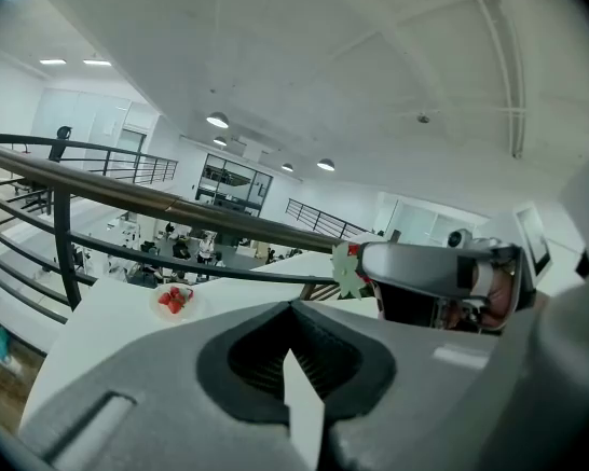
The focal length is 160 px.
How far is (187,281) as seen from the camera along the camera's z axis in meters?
3.839

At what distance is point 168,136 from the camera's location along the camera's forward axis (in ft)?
14.078

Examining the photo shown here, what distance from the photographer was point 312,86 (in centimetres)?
284.7

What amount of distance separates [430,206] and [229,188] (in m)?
8.462

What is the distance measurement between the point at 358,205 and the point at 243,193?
5.408m

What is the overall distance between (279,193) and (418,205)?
20.414ft

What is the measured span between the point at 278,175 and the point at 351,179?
12.934 feet

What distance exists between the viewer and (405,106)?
7.831 feet

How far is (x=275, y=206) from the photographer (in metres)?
8.335

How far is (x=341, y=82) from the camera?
2488 mm

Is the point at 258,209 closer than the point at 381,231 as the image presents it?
No

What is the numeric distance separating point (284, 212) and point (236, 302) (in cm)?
817.9

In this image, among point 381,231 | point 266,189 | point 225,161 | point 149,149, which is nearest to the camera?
point 149,149

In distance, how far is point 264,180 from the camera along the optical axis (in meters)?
7.881

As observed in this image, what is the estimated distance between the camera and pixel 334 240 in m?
0.777

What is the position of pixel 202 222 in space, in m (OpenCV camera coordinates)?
(-0.298, -0.040, 0.483)

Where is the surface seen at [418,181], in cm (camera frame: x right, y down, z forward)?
(300.2, -126.9, 328.4)

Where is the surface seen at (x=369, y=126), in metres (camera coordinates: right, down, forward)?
(1.965, -2.804, 3.501)

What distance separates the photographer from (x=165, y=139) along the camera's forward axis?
4.187 meters

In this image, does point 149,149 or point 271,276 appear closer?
point 271,276

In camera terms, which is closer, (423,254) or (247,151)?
(423,254)

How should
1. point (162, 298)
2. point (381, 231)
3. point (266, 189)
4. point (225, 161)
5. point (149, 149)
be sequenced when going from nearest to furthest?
point (162, 298)
point (149, 149)
point (381, 231)
point (225, 161)
point (266, 189)

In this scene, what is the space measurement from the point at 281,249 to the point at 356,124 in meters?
6.273
